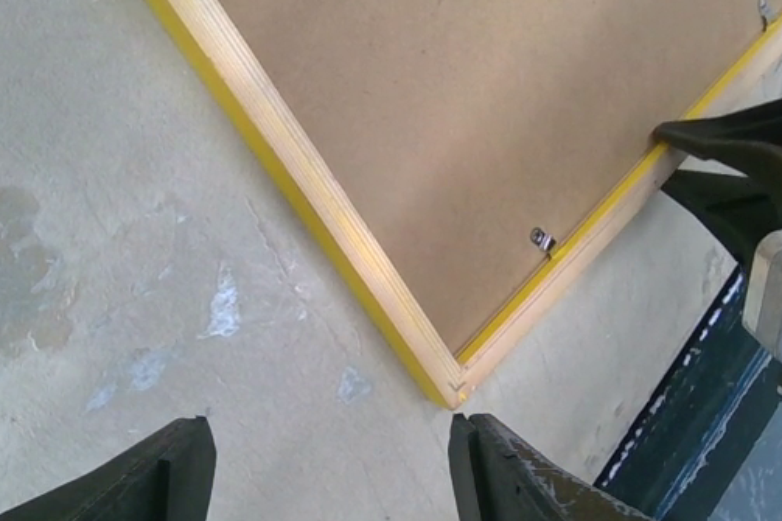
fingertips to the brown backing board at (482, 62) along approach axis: 8.1in.
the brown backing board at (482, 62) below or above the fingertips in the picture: Above.
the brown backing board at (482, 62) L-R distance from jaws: Right by 2.3in.
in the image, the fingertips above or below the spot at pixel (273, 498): Above.
